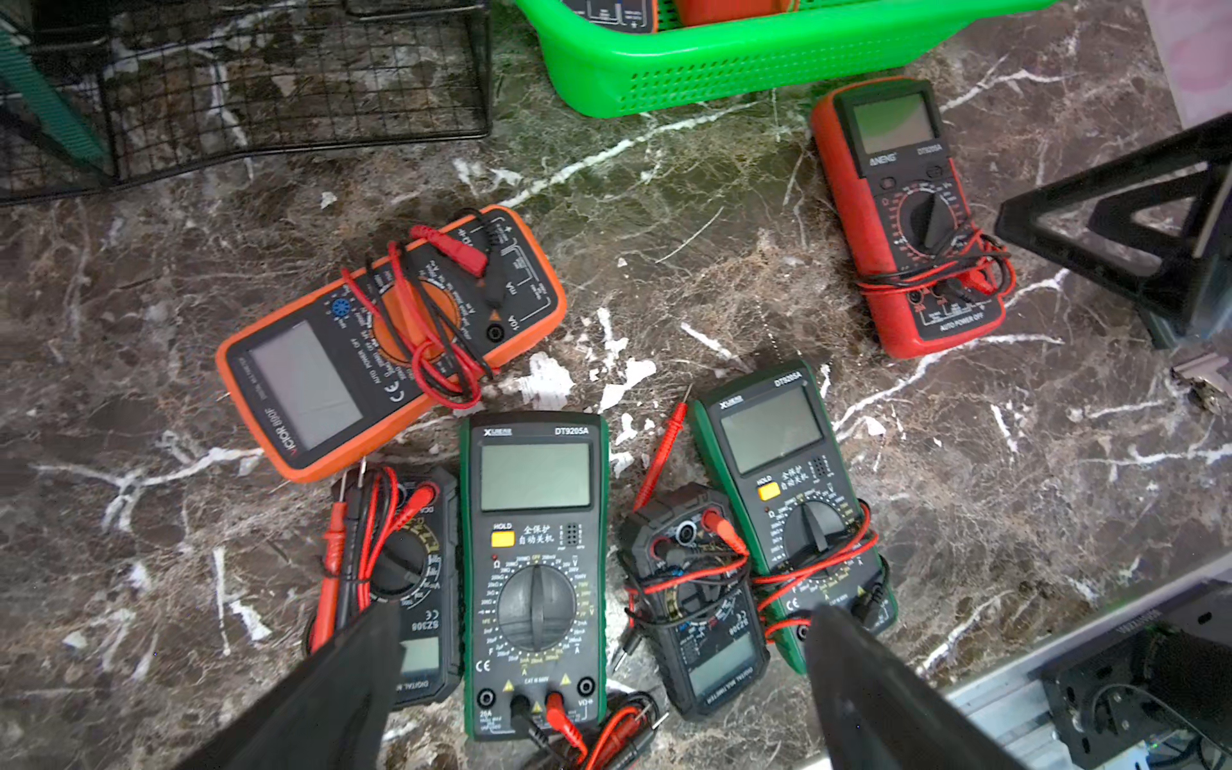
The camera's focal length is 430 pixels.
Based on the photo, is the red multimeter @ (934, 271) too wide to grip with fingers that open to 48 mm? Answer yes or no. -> yes
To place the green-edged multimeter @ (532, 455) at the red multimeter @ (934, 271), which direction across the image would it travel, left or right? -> right
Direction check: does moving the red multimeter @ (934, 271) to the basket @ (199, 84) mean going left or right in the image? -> left
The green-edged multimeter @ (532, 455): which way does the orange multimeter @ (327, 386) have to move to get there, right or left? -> right
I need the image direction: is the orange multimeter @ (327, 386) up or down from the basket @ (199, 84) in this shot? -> down
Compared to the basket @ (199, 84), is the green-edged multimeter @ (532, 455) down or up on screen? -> down
